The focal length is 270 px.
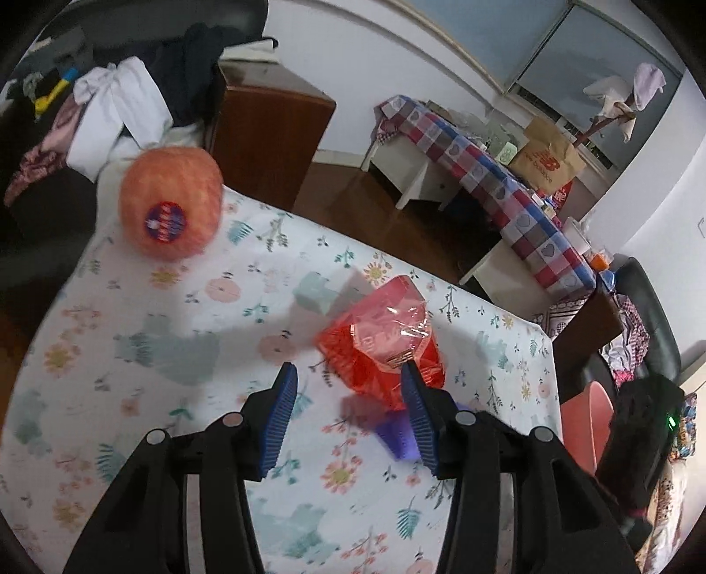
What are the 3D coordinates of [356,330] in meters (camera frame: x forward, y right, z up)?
(0.157, 0.003, -0.018)

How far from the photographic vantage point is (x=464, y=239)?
153.6cm

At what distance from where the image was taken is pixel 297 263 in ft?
0.69

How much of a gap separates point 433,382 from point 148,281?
0.702ft

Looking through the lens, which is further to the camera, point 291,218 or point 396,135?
point 396,135

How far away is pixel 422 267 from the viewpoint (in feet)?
3.83

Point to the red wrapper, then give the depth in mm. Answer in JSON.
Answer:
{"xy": [384, 349], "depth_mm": 179}

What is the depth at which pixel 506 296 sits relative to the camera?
1058 millimetres

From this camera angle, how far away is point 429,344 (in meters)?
0.20

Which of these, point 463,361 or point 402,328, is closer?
point 402,328

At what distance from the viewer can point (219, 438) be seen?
66mm

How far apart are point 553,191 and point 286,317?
150.4 centimetres

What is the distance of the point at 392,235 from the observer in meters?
1.21

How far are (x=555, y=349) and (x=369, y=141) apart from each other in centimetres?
140.3

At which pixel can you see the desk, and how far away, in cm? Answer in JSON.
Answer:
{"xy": [177, 353], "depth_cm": 13.4}

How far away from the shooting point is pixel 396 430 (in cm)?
16.7

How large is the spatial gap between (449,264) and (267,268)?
1.22 meters

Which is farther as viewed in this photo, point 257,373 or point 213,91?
point 213,91

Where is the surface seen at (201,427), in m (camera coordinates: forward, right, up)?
(0.119, -0.080, -0.069)
